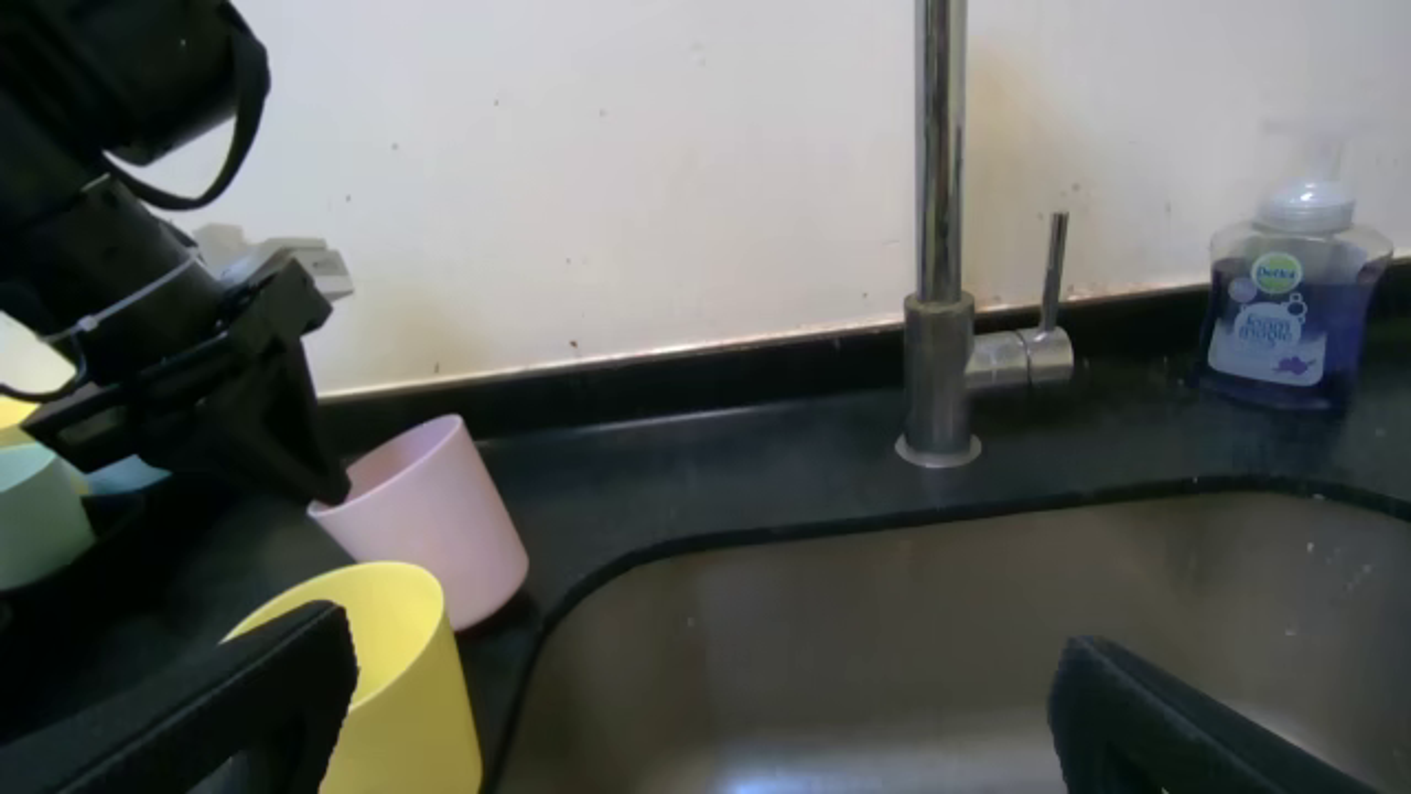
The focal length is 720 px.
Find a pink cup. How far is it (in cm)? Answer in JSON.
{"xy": [431, 519], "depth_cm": 30.8}
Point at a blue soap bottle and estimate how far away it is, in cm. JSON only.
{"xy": [1295, 298], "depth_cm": 40.3}
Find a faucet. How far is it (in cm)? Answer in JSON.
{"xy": [942, 223], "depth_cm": 37.1}
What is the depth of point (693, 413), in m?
0.521
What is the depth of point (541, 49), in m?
0.439
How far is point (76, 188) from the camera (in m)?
0.234
